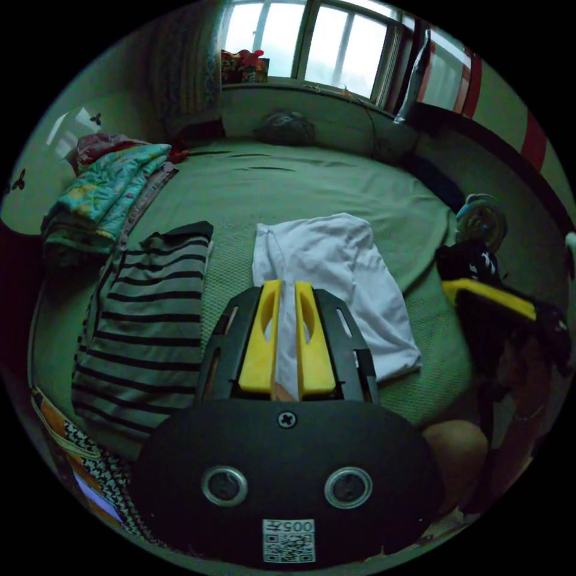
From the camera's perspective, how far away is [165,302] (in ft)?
0.667

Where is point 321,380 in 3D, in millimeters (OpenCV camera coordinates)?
(13, 36, 64)

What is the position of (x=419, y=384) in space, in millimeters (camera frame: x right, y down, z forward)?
(230, 163, 218)

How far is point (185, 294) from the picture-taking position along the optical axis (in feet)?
0.704

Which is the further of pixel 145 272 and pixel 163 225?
pixel 163 225

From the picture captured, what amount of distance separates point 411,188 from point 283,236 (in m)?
0.934

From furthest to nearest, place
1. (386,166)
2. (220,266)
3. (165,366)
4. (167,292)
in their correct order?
(386,166), (220,266), (167,292), (165,366)

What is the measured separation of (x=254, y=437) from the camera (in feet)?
0.134

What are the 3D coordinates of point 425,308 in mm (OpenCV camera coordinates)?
(291, 34, 293)

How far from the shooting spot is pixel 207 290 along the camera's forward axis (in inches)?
10.09

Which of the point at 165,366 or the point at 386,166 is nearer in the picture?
the point at 165,366

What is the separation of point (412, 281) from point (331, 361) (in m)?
0.352

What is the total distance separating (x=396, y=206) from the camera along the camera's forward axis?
1.660ft

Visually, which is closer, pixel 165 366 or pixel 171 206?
pixel 165 366

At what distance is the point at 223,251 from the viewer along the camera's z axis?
0.299 metres

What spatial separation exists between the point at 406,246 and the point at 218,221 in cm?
48.4

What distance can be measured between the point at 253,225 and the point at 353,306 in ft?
0.860

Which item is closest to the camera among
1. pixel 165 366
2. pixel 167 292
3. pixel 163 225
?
pixel 165 366

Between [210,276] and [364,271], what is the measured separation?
11.36 inches

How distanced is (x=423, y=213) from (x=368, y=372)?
80.4 centimetres

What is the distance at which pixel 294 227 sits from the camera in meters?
0.325

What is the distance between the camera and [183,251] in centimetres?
24.6

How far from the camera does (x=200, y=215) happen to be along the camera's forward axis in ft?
1.179
